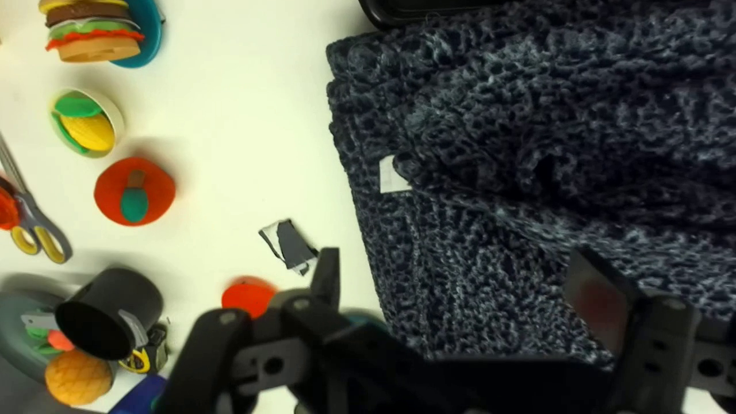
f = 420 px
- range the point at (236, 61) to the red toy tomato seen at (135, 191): 0.200 m
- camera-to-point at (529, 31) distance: 0.288 m
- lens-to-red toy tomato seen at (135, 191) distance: 0.497 m
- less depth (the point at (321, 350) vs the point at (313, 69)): the point at (321, 350)
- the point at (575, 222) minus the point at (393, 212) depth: -0.134 m
